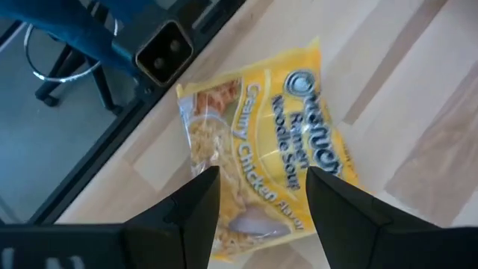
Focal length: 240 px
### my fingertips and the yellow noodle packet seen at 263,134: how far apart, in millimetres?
50

